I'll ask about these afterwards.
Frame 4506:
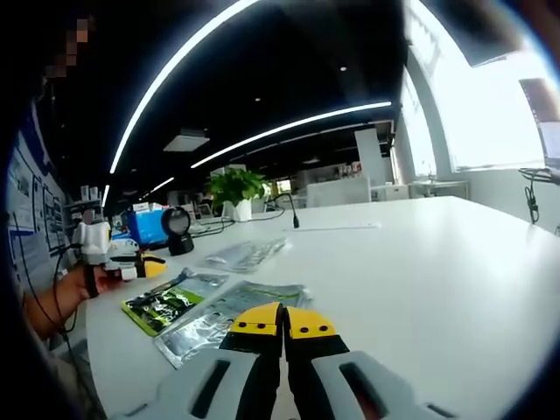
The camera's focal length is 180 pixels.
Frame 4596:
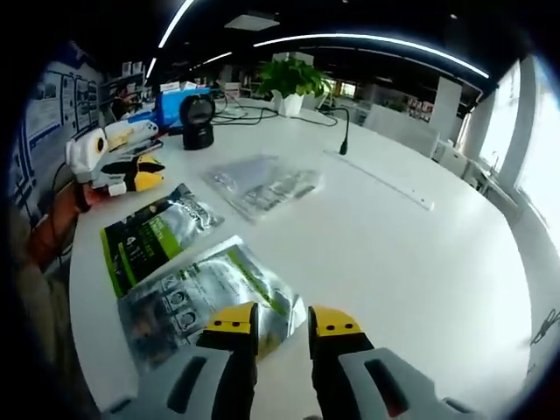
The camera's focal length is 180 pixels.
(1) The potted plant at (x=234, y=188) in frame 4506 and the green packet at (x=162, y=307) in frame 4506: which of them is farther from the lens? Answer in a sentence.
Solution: The potted plant is the farther one.
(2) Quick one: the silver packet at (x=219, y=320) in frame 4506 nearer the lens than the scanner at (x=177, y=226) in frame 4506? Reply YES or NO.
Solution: YES
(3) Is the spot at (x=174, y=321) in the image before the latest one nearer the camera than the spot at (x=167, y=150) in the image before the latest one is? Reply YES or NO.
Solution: YES
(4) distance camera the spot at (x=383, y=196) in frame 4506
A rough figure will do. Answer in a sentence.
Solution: The depth is 2.78 metres.
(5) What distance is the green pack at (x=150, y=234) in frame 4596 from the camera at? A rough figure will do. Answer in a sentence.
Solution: I'd estimate 0.17 metres.
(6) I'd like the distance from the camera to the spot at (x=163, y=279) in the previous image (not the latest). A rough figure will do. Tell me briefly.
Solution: Maybe 0.28 metres.
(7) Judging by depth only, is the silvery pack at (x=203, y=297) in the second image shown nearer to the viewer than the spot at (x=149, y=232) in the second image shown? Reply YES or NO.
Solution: YES
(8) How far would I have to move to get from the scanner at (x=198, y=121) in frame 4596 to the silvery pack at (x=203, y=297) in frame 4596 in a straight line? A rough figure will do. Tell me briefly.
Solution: Straight line: 0.39 metres.
